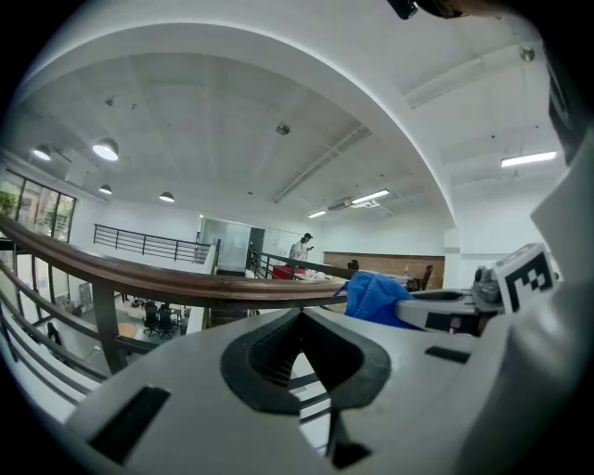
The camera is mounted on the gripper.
Of the two, the spot at column 364, row 128 and the spot at column 244, row 164, which is closest to the camera?
the spot at column 364, row 128
If I'm looking through this camera, how far away is the spot at column 250, row 132? Round it. Write numbers in words.
nine feet
Compute the norm of the vector from the spot at column 411, row 254 to the spot at column 228, row 287. Round it. Write numbers in words.
sixteen feet
